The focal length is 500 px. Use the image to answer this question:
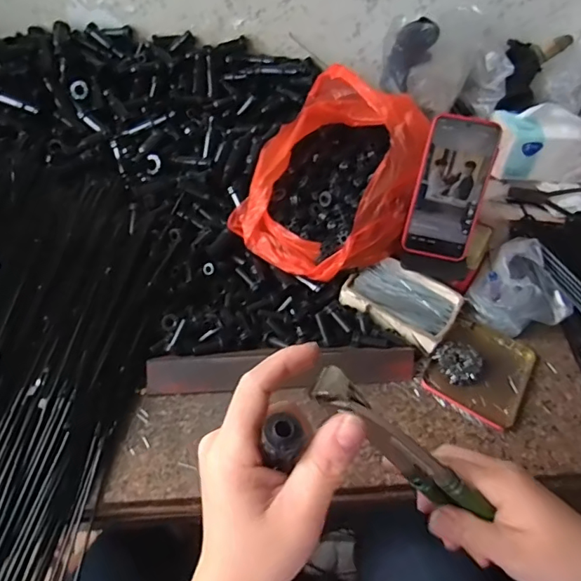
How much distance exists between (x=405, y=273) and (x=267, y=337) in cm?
19.9

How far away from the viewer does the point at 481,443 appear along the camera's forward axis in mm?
527

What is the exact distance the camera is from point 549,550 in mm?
299

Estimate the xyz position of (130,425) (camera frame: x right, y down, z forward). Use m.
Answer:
(-0.160, 0.133, 0.501)

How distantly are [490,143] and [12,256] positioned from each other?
527 mm

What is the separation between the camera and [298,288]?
0.593m

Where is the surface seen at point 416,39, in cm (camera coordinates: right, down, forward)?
(17.7, -35.4, 68.3)

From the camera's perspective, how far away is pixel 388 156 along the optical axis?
0.589m

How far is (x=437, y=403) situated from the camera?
1.793 feet

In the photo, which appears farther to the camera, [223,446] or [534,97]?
[534,97]

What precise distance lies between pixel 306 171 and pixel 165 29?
362mm

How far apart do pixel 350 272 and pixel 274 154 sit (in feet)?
0.582

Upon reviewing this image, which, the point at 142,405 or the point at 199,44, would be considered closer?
the point at 142,405

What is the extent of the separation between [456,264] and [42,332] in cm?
46.9

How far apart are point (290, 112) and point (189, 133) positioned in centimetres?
17.2

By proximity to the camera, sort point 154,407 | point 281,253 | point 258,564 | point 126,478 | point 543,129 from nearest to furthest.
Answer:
1. point 258,564
2. point 126,478
3. point 154,407
4. point 281,253
5. point 543,129

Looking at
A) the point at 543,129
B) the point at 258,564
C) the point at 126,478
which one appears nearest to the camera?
the point at 258,564

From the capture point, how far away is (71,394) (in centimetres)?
47.4

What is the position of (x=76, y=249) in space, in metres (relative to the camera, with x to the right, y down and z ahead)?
(-0.240, -0.048, 0.553)

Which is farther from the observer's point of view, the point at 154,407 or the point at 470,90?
the point at 470,90

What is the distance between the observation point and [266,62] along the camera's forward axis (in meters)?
0.780

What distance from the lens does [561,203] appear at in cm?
76.8

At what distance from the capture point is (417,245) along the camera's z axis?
1.993 ft
